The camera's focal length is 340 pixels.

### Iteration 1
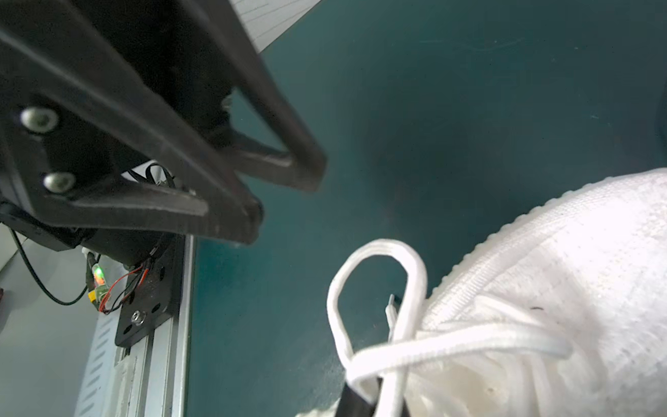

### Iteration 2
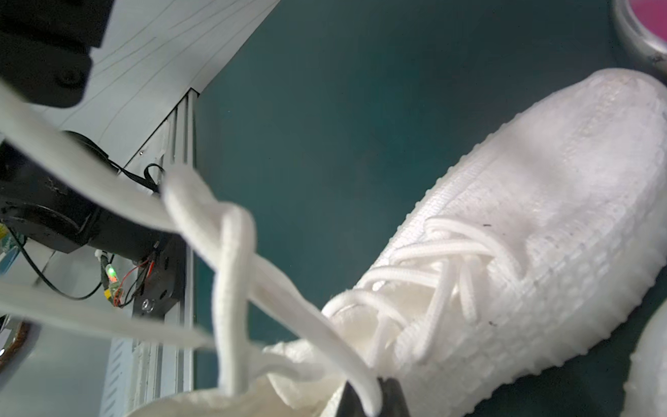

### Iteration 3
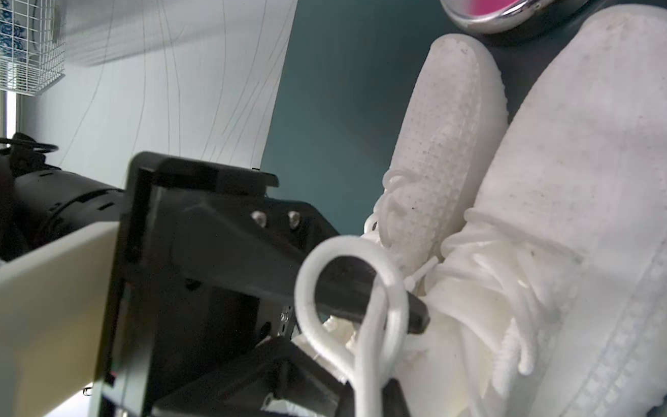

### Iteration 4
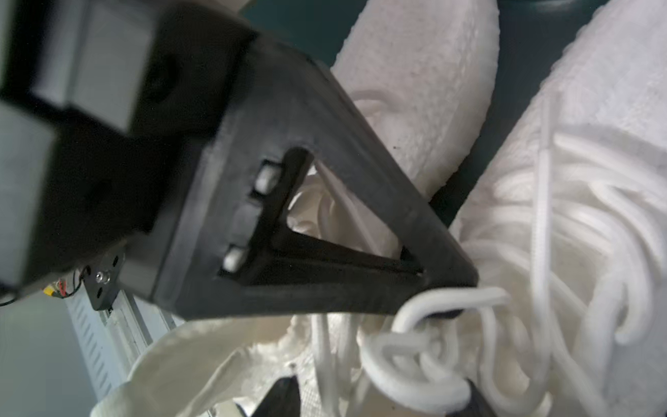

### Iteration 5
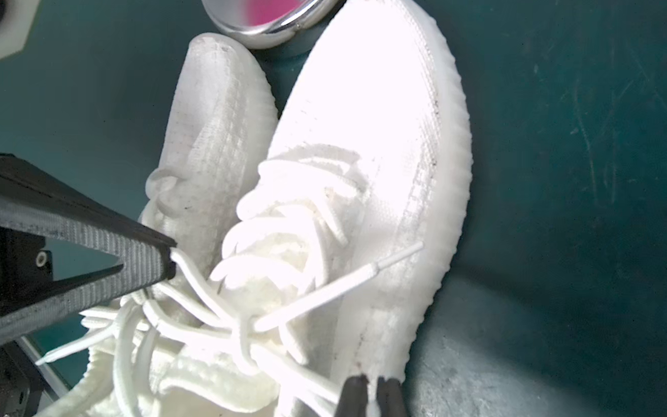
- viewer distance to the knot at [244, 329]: 12 cm
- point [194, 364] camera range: 13 cm
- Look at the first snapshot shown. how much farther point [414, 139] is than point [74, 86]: 17 cm
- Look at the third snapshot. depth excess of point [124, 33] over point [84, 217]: 45 cm
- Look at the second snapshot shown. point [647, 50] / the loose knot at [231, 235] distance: 19 cm
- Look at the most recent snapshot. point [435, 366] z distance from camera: 16 cm
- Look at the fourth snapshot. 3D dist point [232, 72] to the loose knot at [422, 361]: 8 cm
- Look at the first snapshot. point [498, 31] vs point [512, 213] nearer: Point [512, 213]
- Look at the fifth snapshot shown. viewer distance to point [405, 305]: 14 cm
